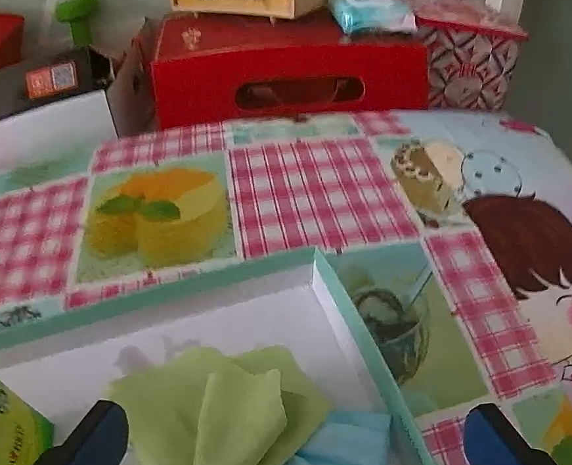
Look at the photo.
The distance from the camera to the green cloth @ (219,434) is 14.0 centimetres.
The point at (292,129) has a depth from the camera of 35.2 centimetres.
From where the picture was taken, the point at (425,316) is about 22.1 centimetres away.
The point at (463,11) is at a depth of 49.3 centimetres.
